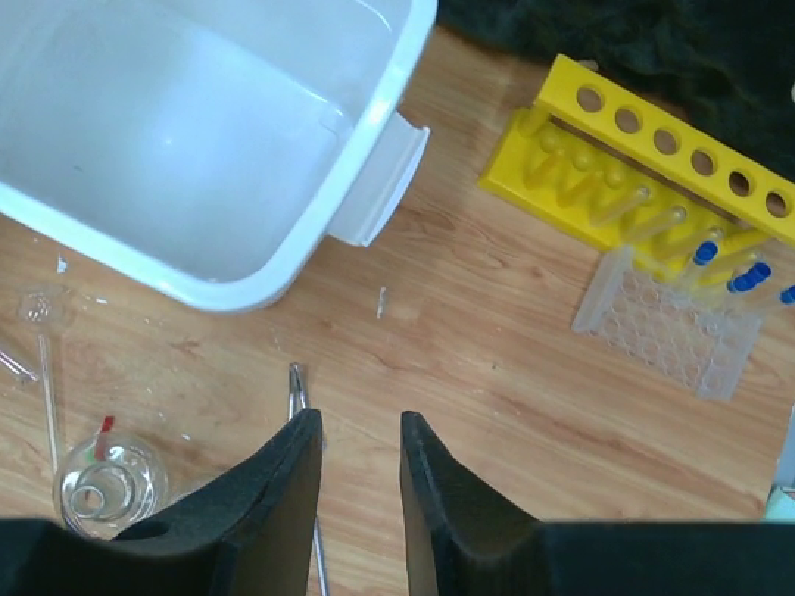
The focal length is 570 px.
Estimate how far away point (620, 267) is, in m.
0.49
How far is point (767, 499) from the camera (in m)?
0.50
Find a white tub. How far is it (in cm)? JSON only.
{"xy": [187, 140], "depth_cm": 46.5}
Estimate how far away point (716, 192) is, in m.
0.41
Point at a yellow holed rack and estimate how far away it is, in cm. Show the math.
Pixel: (599, 162)
Edge pixels: (513, 116), (759, 246)
Apparent size = √((759 - 513)² + (246 - 116)²) = 278 px
Physical size ≈ 22.7 cm
Distance from the camera = focal length × physical size / apparent size = 570 × 22.7 / 278 = 46.5 cm
